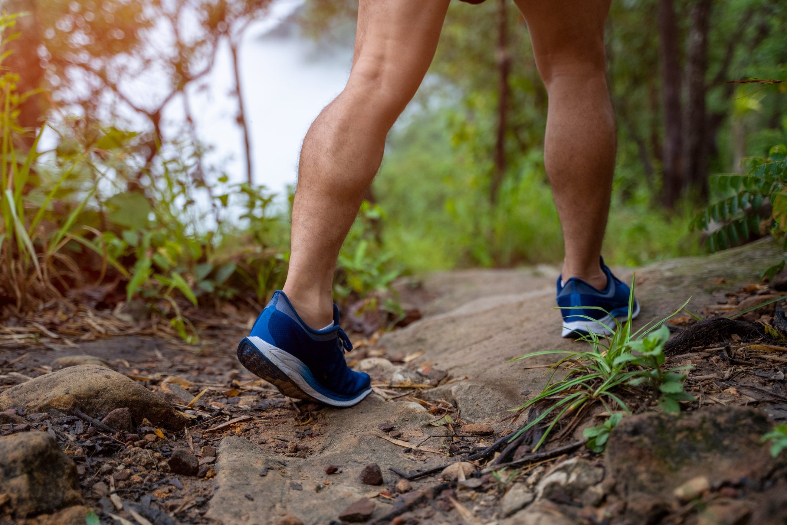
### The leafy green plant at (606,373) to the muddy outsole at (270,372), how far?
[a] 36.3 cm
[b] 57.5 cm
b

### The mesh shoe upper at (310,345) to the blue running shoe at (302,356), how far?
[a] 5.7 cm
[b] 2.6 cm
b

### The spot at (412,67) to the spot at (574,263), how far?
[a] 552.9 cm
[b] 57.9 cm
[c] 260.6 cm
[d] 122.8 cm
b

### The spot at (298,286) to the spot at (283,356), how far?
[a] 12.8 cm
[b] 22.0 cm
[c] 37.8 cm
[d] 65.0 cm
a

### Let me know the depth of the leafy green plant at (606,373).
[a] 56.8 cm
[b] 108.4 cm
b

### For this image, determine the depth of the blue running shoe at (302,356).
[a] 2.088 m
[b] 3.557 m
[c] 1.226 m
c

